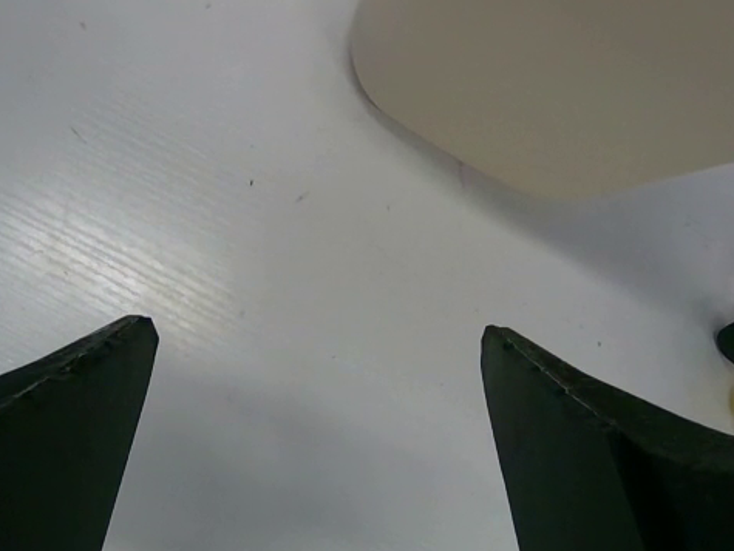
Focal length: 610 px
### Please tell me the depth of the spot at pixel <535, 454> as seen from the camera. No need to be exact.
0.11 m

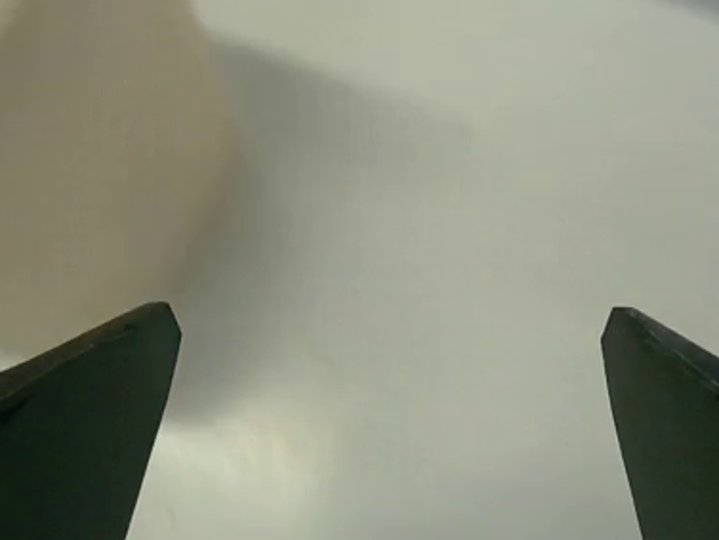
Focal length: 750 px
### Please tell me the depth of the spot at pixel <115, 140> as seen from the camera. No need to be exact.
0.30 m

